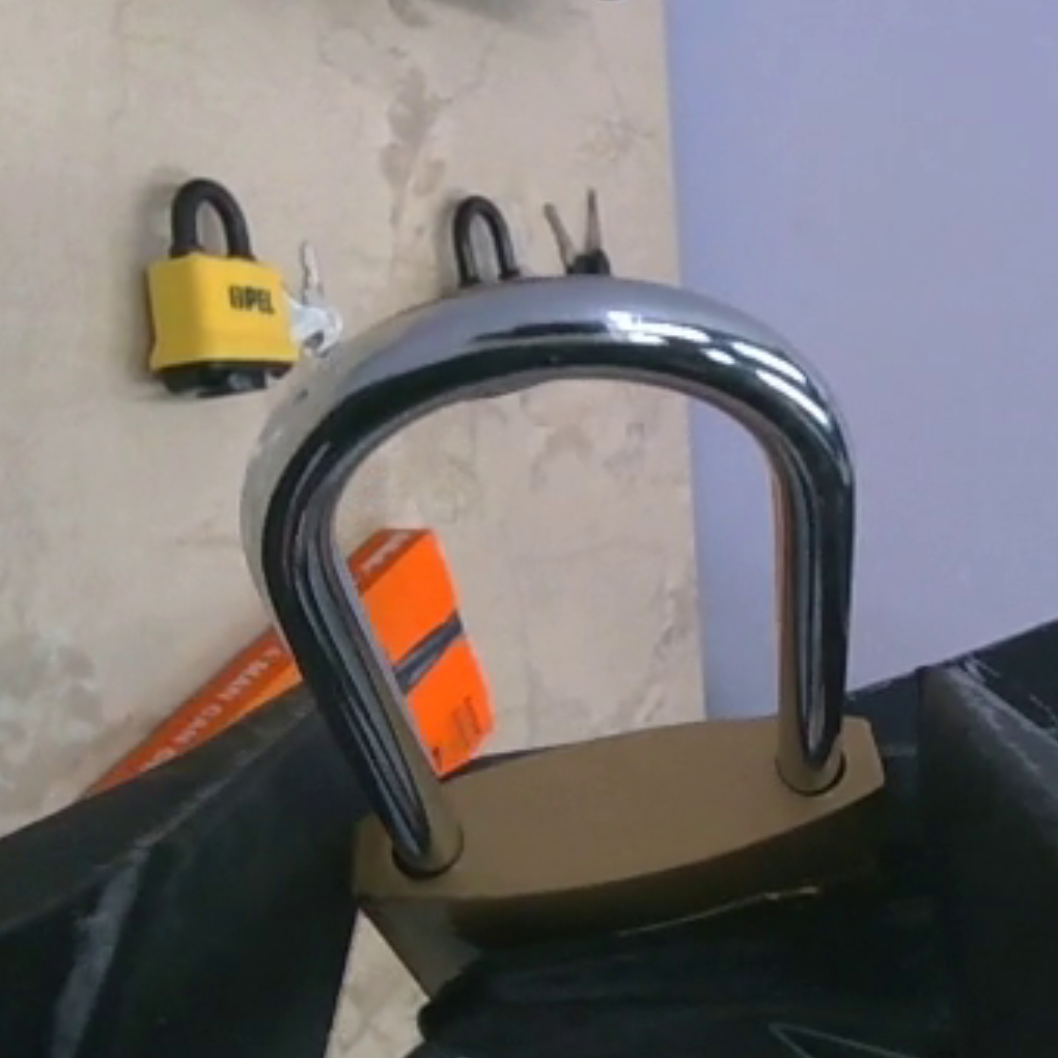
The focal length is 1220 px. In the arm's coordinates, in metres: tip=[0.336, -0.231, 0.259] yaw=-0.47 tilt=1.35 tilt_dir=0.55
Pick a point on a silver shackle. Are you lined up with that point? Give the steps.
Silver shackle: pixel (543, 350)
Spot straight below the gripper: (646, 683)
Error right in the image ≈ -0.067 m
Error up in the image ≈ 0.023 m
Image right, in the arm's axes = (cos(yaw), sin(yaw)) = (cos(-0.47), sin(-0.47)) = (0.892, -0.453)
Image up, in the arm's axes = (-sin(yaw), cos(yaw)) = (0.453, 0.892)
Move = error right × image right + error up × image up = -0.067 × (0.892, -0.453) + 0.023 × (0.453, 0.892) = (-0.049, 0.051) m
New position = tip + move = (0.336, -0.231) + (-0.049, 0.051) = (0.287, -0.180) m
Length of the move = √((-0.049)² + 0.051²) = 0.071 m
Lined up (within 0.02 m)? 0.071 ≥ 0.02, so no
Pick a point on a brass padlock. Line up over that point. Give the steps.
Brass padlock: pixel (617, 829)
Spot straight below the gripper: (646, 683)
Error right in the image ≈ -0.017 m
Error up in the image ≈ -0.015 m
Image right, in the arm's axes = (cos(yaw), sin(yaw)) = (cos(-0.47), sin(-0.47)) = (0.892, -0.453)
Image up, in the arm's axes = (-sin(yaw), cos(yaw)) = (0.453, 0.892)
Move = error right × image right + error up × image up = -0.017 × (0.892, -0.453) + (-0.015) × (0.453, 0.892) = (-0.022, -0.006) m
New position = tip + move = (0.336, -0.231) + (-0.022, -0.006) = (0.314, -0.237) m
Length of the move = √((-0.022)² + (-0.006)²) = 0.023 m
Already lined up (within 0.02 m)? 0.023 ≥ 0.02, so no
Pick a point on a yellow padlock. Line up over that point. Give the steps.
Yellow padlock: pixel (219, 315)
Spot straight below the gripper: (646, 683)
Error right in the image ≈ 0.144 m (measured parallel to the ground, though from here the point appears left of the landing spot)
Error up in the image ≈ 0.107 m
Image right, in the arm's axes = (cos(yaw), sin(yaw)) = (cos(-0.47), sin(-0.47)) = (0.892, -0.453)
Image up, in the arm's axes = (-sin(yaw), cos(yaw)) = (0.453, 0.892)
Move = error right × image right + error up × image up = 0.144 × (0.892, -0.453) + 0.107 × (0.453, 0.892) = (0.177, 0.030) m
New position = tip + move = (0.336, -0.231) + (0.177, 0.030) = (0.513, -0.201) m
Length of the move = √(0.177² + 0.030²) = 0.180 m
Already lined up (within 0.02 m)? 0.180 ≥ 0.02, so no
